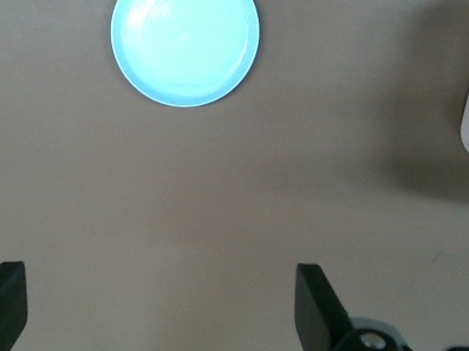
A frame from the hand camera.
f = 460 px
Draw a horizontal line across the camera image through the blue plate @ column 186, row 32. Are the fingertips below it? yes
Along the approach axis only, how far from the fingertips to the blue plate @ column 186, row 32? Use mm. 430 mm
